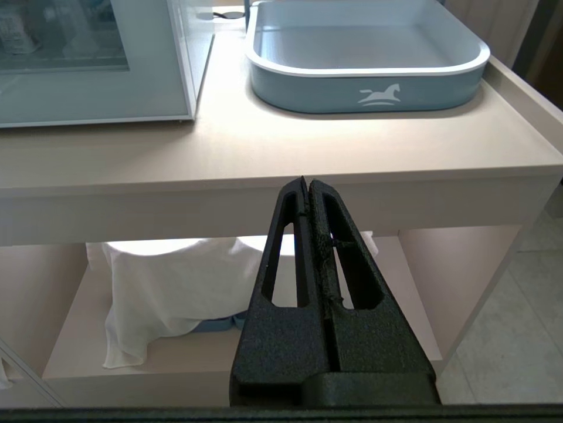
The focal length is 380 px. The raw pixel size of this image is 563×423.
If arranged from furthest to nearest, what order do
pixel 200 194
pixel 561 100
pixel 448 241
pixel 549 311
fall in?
1. pixel 561 100
2. pixel 549 311
3. pixel 448 241
4. pixel 200 194

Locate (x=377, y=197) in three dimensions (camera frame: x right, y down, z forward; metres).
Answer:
(0.112, -0.016, 0.450)

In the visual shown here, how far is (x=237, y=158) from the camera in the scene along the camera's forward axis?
44.4cm

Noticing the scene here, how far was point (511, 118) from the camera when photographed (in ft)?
1.641

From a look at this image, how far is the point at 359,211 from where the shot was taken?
46.4cm

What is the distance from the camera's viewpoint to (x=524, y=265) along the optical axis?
143.2cm

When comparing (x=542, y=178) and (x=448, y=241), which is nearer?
(x=542, y=178)

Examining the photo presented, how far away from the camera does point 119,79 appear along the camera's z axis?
1.476ft

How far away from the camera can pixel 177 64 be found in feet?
1.447

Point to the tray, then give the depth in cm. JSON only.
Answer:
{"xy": [368, 93], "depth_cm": 49.8}

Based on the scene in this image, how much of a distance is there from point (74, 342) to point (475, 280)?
2.639 ft

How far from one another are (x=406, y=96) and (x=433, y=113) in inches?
1.86

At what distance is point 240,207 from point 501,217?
13.31 inches

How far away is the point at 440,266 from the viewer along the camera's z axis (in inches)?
30.11

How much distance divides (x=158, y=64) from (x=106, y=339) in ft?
2.049

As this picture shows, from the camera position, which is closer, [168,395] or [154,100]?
[154,100]

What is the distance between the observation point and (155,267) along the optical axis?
0.685 m

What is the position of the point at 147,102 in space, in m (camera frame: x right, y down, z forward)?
(-0.166, -0.135, 0.469)
